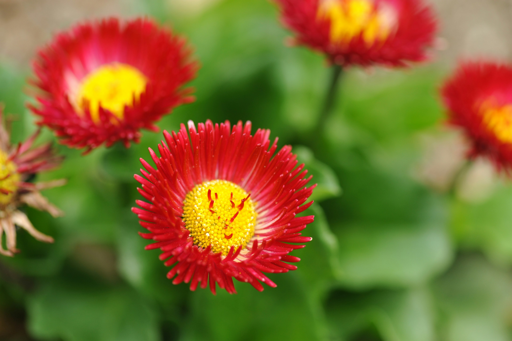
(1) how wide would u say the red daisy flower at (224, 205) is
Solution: The red daisy flower at (224, 205): about 3.4 cm.
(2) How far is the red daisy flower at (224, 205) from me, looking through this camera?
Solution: 12.3 cm from the camera.
